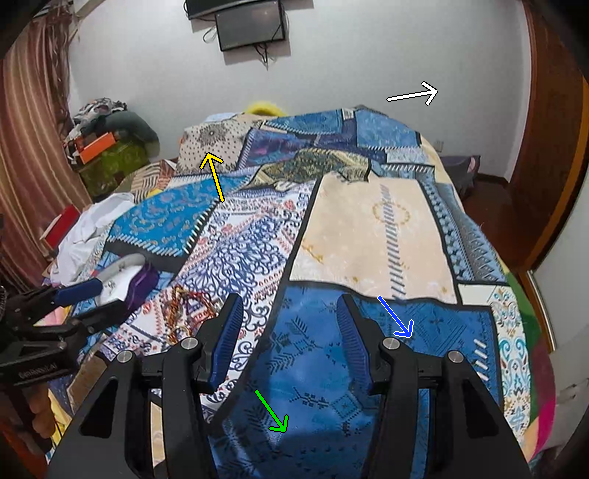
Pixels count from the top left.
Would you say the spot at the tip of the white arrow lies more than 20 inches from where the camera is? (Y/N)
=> Y
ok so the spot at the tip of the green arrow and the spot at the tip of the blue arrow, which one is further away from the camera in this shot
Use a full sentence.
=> As for the spot at the tip of the green arrow and the spot at the tip of the blue arrow, the farther away is the spot at the tip of the blue arrow.
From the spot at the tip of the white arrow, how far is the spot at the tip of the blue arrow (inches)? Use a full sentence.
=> Measured point to point, the spot at the tip of the white arrow and the spot at the tip of the blue arrow are 64.7 inches apart.
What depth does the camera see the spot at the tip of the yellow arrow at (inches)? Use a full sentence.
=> From the lens, the spot at the tip of the yellow arrow is about 23.6 inches away.
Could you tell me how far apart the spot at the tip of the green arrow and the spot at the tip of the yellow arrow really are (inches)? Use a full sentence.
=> Taking depth into account, the spot at the tip of the green arrow and the spot at the tip of the yellow arrow are 26.0 inches apart.
